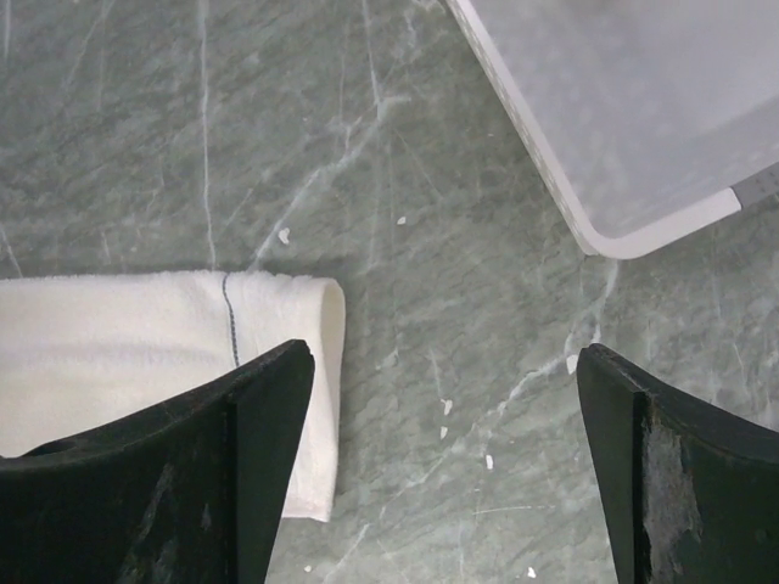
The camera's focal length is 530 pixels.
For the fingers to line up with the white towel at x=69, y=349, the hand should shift 255 mm to the left.
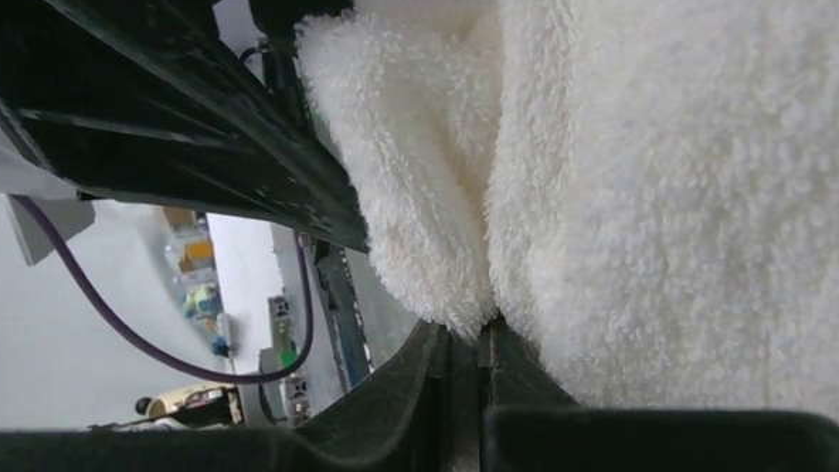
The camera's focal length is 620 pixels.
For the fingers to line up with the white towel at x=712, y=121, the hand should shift 33 mm to the right.
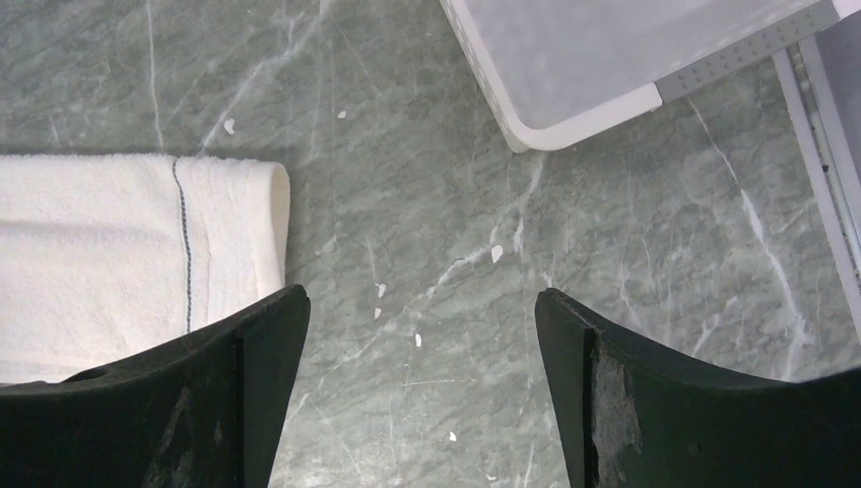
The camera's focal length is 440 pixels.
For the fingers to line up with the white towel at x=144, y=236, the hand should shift 194 mm to the left.
